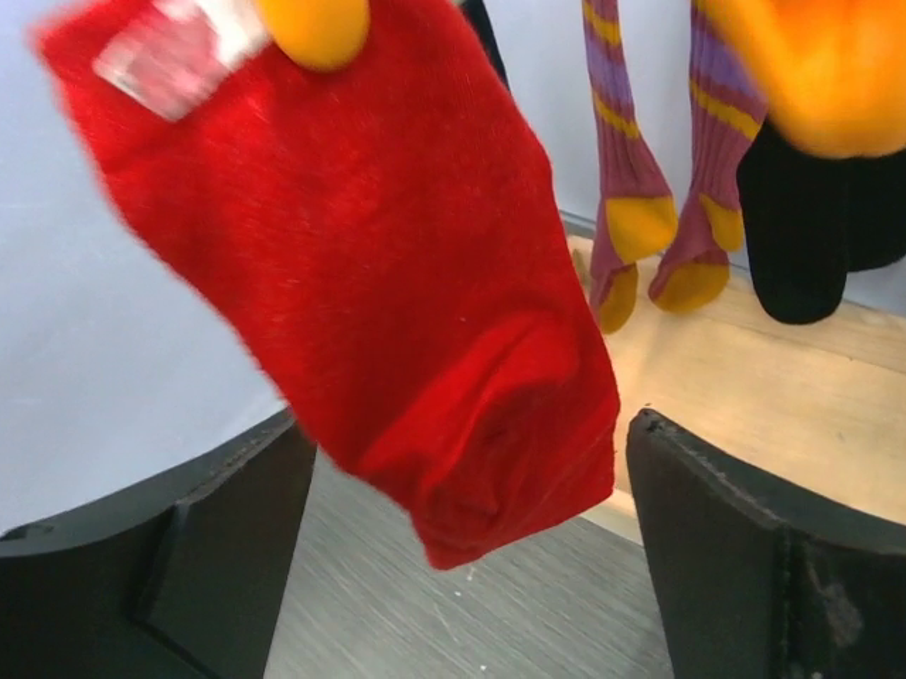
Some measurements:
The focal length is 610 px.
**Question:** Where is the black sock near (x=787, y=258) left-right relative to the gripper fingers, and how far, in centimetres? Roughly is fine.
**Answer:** 25 cm right.

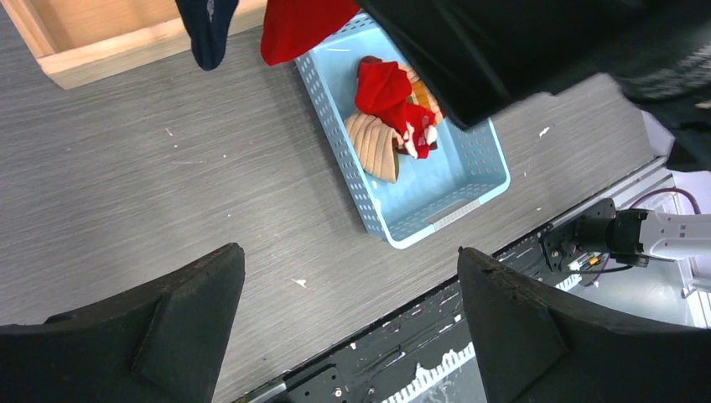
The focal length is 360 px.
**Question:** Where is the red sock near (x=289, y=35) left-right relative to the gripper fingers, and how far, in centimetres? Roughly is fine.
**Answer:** 3 cm left.

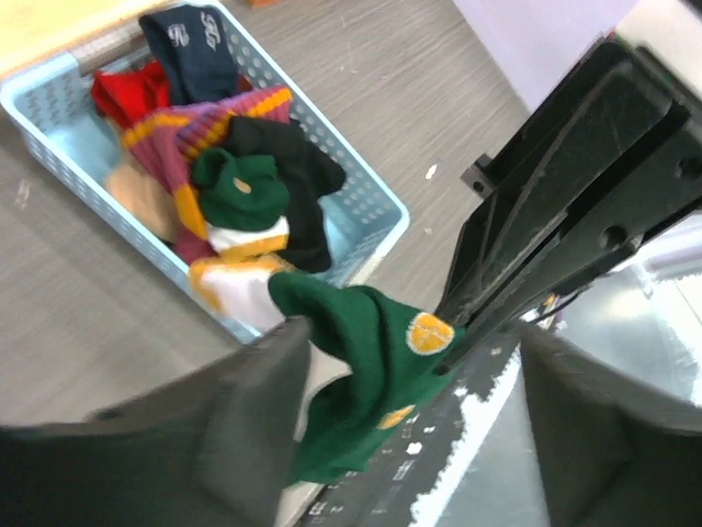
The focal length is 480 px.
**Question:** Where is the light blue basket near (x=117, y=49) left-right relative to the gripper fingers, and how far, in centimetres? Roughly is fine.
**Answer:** 25 cm left.

